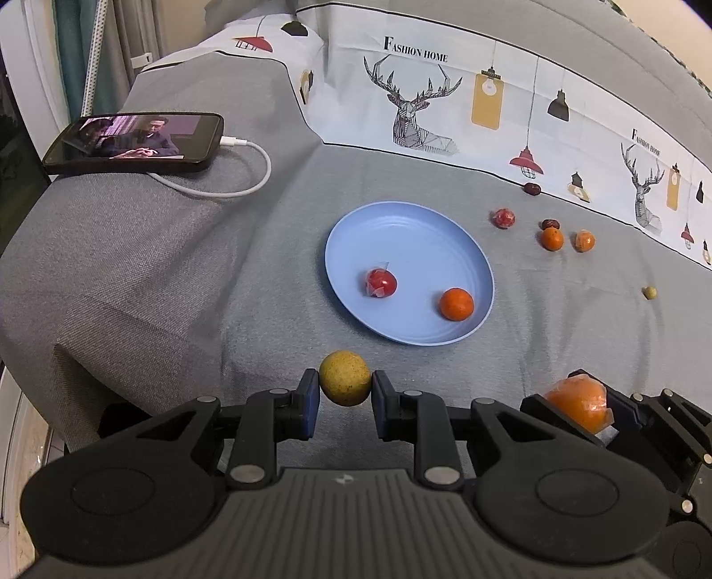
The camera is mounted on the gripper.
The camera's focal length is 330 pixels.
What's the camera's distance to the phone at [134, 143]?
20.3 cm, roughly.
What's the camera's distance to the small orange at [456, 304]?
33.7 cm, roughly.
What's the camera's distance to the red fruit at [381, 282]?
33.9 cm, roughly.
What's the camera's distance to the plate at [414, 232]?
40.8 cm, roughly.
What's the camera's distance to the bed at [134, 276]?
16.9 cm, roughly.
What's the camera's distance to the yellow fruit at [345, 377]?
13.8 cm, roughly.
